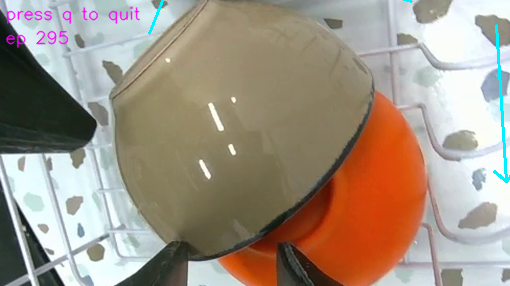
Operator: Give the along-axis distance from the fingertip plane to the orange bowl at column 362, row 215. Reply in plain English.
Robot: Moving straight along its axis, the tool tip reaches the level of the orange bowl at column 362, row 215 after 0.7 inches.
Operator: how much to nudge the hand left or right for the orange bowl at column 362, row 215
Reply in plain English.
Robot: The arm's lateral step to align the jaws with the orange bowl at column 362, row 215 is 2.0 inches right.
